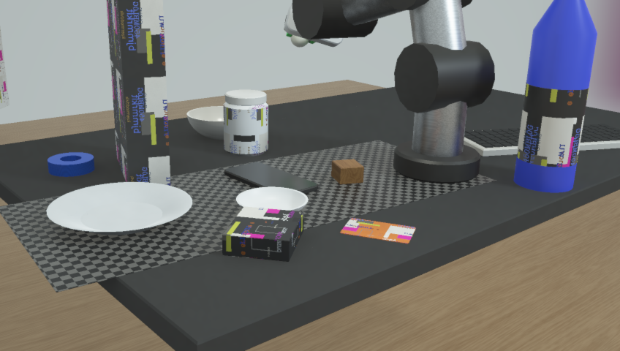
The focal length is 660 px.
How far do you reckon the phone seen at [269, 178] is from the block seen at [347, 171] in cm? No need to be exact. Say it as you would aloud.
Twelve centimetres.
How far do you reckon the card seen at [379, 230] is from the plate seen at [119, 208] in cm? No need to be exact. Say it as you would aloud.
Thirty-four centimetres.
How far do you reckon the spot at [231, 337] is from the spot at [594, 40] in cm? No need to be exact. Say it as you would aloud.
Sixty-seven centimetres.
